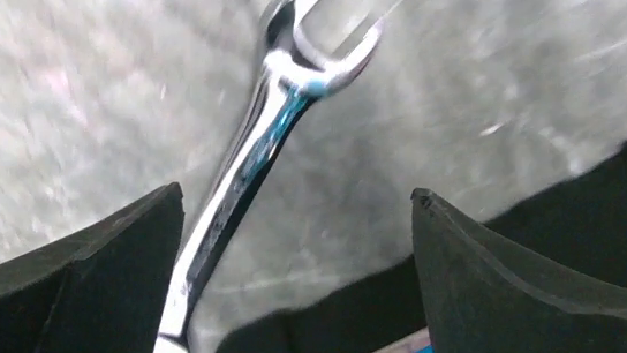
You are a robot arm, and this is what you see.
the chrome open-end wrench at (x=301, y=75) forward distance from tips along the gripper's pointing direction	2 inches.
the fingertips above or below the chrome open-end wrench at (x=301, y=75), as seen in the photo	Below.
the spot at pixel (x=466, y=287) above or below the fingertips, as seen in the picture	Below.
